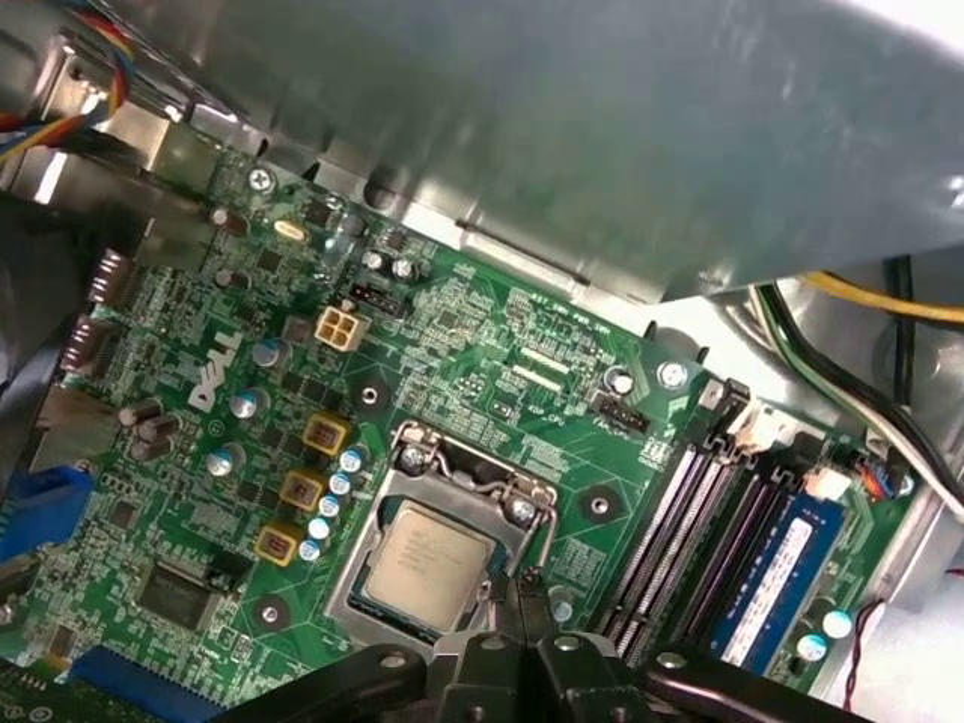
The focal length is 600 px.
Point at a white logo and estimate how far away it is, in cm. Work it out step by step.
Location: (202, 398)
Edges: (197, 407), (229, 337)
Apparent size = √((229 − 197)² + (407 − 337)²) = 77 px
Actual size ≈ 2.4 cm
Depth = focal length × actual size ÷ apparent size = 600 × 2.4 ÷ 77 = 18.7 cm
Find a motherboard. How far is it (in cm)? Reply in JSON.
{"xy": [359, 422], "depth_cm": 17.9}
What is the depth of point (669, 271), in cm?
11.7
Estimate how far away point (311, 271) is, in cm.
17.7
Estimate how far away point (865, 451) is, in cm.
16.6
